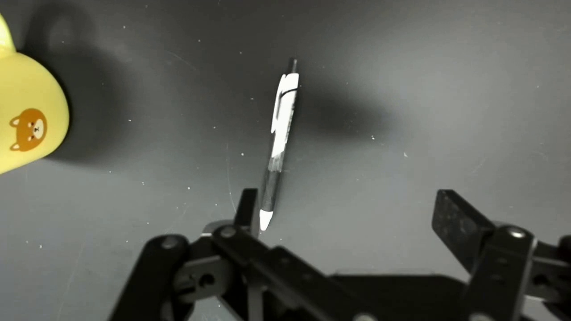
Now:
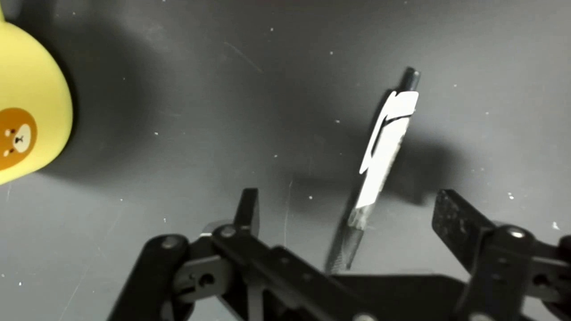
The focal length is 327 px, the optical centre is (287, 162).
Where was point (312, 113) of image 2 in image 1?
[234, 94]
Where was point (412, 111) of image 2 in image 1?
[296, 86]
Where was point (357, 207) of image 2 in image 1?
[273, 156]
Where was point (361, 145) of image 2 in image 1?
[269, 113]
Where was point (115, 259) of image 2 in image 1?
[110, 217]
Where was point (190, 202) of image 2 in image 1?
[159, 167]
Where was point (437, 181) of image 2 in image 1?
[324, 132]
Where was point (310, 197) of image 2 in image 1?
[242, 154]
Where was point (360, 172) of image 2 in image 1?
[271, 132]
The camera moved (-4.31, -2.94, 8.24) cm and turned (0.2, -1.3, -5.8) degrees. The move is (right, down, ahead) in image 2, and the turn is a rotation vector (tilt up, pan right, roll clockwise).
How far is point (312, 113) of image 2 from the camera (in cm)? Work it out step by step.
Match in image 1: (234, 94)
Lens distortion: small
Without the rotation = (234, 94) rotated by (-0.2, 1.3, 5.8) degrees = (249, 91)
Parallax in x = 249 − 312 = -63 px
Pixels from centre = 249 − 287 = -38 px
Depth = (focal length × move right − pixels from centre × move ahead) ÷ parallax = (327 × (-4.31) − (-38) × 8.24) ÷ (-63) = (-1409.37 − (-313.12)) ÷ (-63) = -1096.25 ÷ (-63) = 17.4 cm
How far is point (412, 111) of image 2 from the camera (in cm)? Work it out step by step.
Match in image 1: (296, 86)
Lens distortion: small
Without the rotation = (296, 86) rotated by (-0.2, 1.3, 5.8) degrees = (311, 89)
Parallax in x = 311 − 412 = -101 px
Pixels from centre = 311 − 287 = 24 px
Depth = (focal length × move right − pixels from centre × move ahead) ÷ parallax = (327 × (-4.31) − 24 × 8.24) ÷ (-101) = (-1409.37 − 197.76) ÷ (-101) = -1607.13 ÷ (-101) = 15.9 cm
